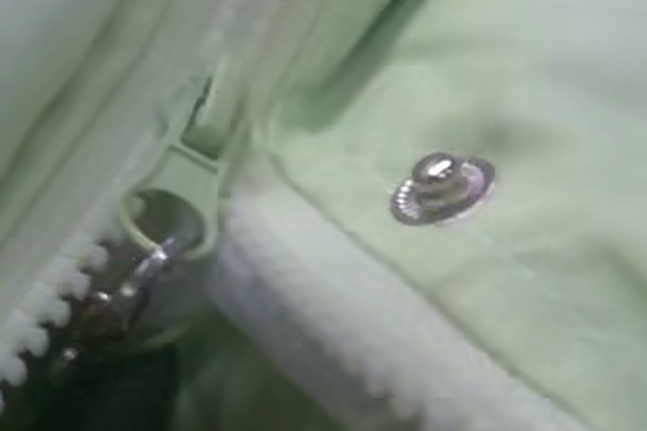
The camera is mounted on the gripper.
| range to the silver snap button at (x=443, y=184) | 76 mm |
